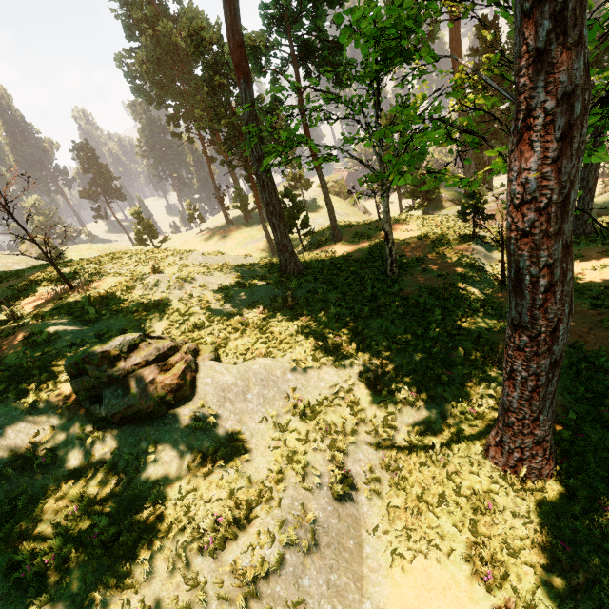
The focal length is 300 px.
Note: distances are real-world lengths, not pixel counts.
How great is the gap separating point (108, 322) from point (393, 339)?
10.7 meters

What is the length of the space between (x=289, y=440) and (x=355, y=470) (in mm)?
1776

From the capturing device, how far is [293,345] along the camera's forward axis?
1061cm

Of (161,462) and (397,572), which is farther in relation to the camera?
(161,462)

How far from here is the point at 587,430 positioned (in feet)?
24.2

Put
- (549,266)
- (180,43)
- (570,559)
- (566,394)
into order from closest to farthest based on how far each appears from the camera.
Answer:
(549,266), (570,559), (566,394), (180,43)

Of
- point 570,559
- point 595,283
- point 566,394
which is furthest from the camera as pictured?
point 595,283

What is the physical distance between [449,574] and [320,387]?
4829 millimetres

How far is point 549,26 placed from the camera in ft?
11.1

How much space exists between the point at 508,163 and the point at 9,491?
37.1ft

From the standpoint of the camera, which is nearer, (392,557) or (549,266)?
(549,266)

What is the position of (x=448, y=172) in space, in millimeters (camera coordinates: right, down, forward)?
(4383, -4007, 9258)

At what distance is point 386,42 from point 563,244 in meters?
7.82

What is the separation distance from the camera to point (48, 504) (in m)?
6.39

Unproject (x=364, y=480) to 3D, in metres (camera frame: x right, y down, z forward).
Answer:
(1.48, 4.29, 7.43)

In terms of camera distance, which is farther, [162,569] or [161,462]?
[161,462]

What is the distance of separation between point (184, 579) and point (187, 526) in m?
0.79

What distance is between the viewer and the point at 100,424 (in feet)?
24.1

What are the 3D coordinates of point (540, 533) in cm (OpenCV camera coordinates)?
(457, 444, 591)

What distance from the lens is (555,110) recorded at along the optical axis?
365 centimetres

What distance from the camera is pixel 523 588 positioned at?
5398 mm

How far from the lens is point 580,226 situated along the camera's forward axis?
709 inches

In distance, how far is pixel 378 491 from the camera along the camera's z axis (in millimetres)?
7254
